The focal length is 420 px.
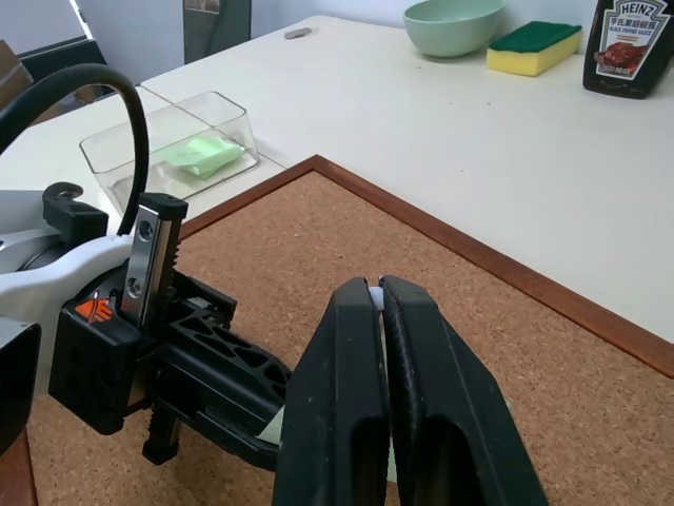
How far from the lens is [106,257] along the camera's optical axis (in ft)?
0.491

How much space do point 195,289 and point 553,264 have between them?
0.220 m

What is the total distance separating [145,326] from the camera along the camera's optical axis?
13.5 cm

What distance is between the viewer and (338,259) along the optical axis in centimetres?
28.3

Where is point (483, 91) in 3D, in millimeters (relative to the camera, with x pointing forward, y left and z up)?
(480, -177, 191)

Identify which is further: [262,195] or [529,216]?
[262,195]

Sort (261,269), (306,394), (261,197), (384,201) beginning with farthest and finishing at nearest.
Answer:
(261,197) > (384,201) > (261,269) > (306,394)

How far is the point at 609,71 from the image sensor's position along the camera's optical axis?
41.9 cm

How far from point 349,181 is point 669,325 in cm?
23.7

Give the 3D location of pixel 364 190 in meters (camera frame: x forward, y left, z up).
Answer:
(0.340, -0.026, 0.052)

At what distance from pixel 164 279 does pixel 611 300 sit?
0.785 feet

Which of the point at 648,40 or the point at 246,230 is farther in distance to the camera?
the point at 648,40

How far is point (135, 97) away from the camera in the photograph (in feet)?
0.509

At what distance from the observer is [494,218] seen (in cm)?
30.5

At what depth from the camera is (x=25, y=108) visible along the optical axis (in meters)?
0.099

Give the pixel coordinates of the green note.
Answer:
[275, 426]

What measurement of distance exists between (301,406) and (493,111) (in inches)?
17.84

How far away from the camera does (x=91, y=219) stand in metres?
0.168
